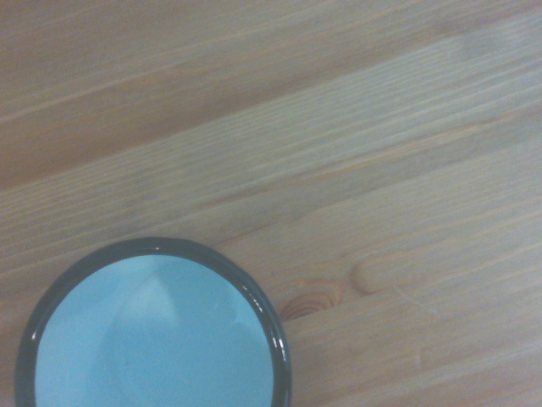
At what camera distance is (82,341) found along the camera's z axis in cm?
23.0

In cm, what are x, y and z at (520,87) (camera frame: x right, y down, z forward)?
(12.0, -5.8, 24.7)

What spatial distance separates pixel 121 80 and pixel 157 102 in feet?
0.074

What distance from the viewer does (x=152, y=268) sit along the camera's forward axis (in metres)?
0.233

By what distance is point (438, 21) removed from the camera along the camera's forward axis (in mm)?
254

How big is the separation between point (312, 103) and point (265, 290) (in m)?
0.094

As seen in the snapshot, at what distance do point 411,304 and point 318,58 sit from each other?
12.8 centimetres

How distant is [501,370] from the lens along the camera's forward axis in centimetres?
23.1

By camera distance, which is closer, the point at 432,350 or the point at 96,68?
the point at 432,350

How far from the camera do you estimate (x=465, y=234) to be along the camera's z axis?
0.239 metres

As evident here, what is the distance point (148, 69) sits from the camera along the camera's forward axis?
0.262 meters

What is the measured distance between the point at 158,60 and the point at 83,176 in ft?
0.229

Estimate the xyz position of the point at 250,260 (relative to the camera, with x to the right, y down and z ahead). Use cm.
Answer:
(-0.9, 2.4, 24.4)

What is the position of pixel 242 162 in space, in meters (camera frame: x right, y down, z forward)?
(-0.013, -0.023, 0.251)

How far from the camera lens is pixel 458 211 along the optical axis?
0.790 ft

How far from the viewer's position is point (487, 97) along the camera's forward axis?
0.247 metres

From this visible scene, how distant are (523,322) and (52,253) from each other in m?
0.223

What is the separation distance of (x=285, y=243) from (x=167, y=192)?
63mm

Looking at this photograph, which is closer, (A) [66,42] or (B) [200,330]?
(B) [200,330]

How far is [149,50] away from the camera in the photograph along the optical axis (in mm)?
264
